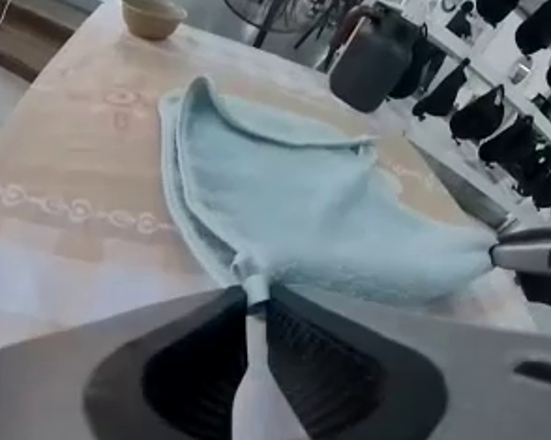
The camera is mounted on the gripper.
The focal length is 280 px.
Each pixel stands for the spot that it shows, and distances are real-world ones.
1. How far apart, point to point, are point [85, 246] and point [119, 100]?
18.2 cm
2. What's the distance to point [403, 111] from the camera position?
100.3 cm
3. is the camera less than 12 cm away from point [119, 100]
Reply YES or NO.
NO
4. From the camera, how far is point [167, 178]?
23.7 cm
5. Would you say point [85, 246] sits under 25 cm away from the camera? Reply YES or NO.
YES
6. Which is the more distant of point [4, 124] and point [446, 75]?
point [446, 75]
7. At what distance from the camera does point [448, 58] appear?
87.5 cm
